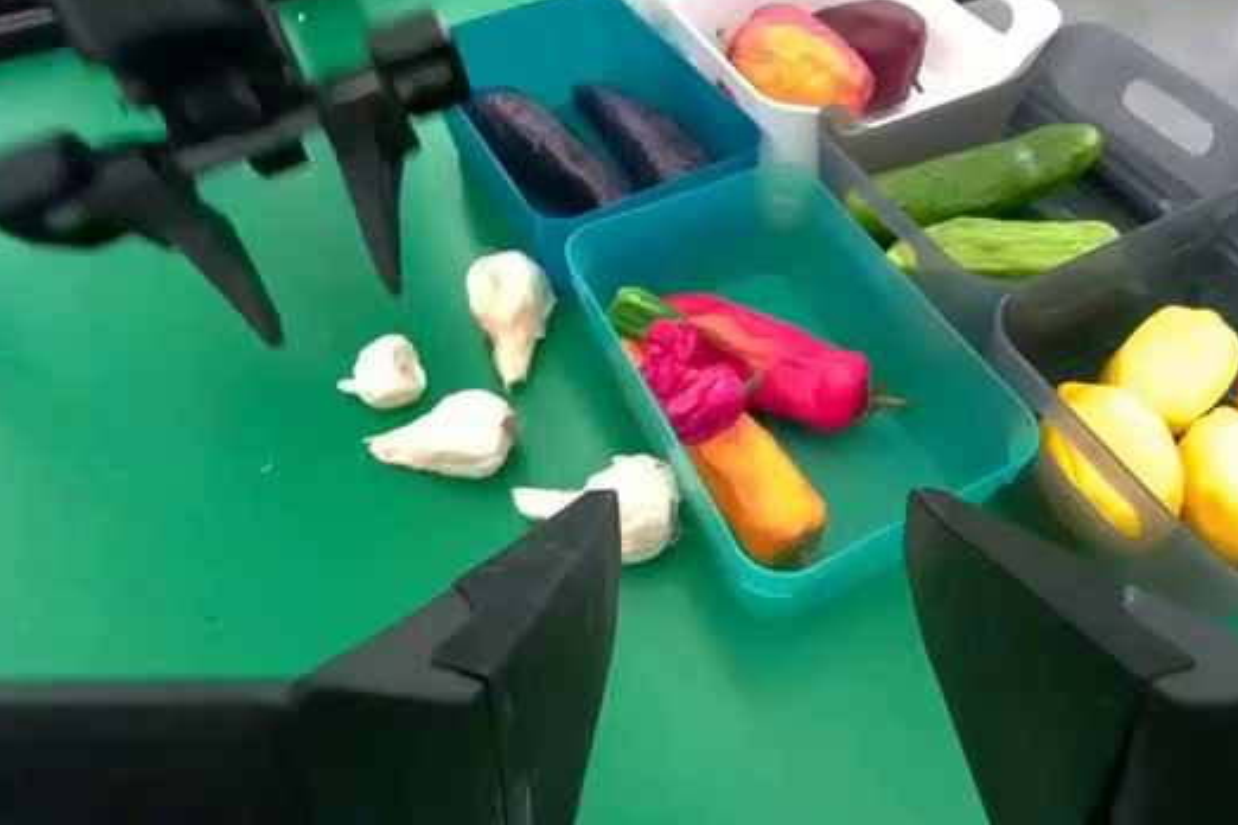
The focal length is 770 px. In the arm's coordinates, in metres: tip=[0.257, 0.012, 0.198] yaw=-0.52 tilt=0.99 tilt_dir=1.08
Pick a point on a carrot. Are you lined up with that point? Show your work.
Carrot: at (769, 501)
Spot straight below the gripper: (749, 789)
Error right in the picture ~ 0.011 m
Error up in the picture ~ 0.097 m
Picture right, in the arm's axes = (cos(yaw), sin(yaw)) = (cos(-0.52), sin(-0.52)) = (0.868, -0.497)
Picture up, in the arm's axes = (-sin(yaw), cos(yaw)) = (0.497, 0.868)
Move = error right * picture right + error up * picture up = 0.011 * (0.868, -0.497) + 0.097 * (0.497, 0.868) = (0.058, 0.079) m
Goal = tip + move = (0.257, 0.012) + (0.058, 0.079) = (0.315, 0.091) m
Length of the move = sqrt(0.058**2 + 0.079**2) = 0.098 m
Lined up (within 0.02 m)? 0.098 >= 0.02, so no
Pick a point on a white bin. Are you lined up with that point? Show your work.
White bin: at (693, 8)
Spot straight below the gripper: (749, 789)
Error right in the picture ~ -0.019 m
Error up in the picture ~ 0.402 m
Picture right, in the arm's axes = (cos(yaw), sin(yaw)) = (cos(-0.52), sin(-0.52)) = (0.868, -0.497)
Picture up, in the arm's axes = (-sin(yaw), cos(yaw)) = (0.497, 0.868)
Move = error right * picture right + error up * picture up = -0.019 * (0.868, -0.497) + 0.402 * (0.497, 0.868) = (0.183, 0.358) m
Goal = tip + move = (0.257, 0.012) + (0.183, 0.358) = (0.440, 0.370) m
Length of the move = sqrt(0.183**2 + 0.358**2) = 0.402 m
Lined up (within 0.02 m)? 0.402 >= 0.02, so no
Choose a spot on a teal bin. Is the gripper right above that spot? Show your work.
Teal bin: at (752, 240)
Spot straight below the gripper: (749, 789)
Error right in the picture ~ 0.010 m
Error up in the picture ~ 0.251 m
Picture right, in the arm's axes = (cos(yaw), sin(yaw)) = (cos(-0.52), sin(-0.52)) = (0.868, -0.497)
Picture up, in the arm's axes = (-sin(yaw), cos(yaw)) = (0.497, 0.868)
Move = error right * picture right + error up * picture up = 0.010 * (0.868, -0.497) + 0.251 * (0.497, 0.868) = (0.133, 0.213) m
Goal = tip + move = (0.257, 0.012) + (0.133, 0.213) = (0.390, 0.225) m
Length of the move = sqrt(0.133**2 + 0.213**2) = 0.251 m
Lined up (within 0.02 m)? 0.251 >= 0.02, so no
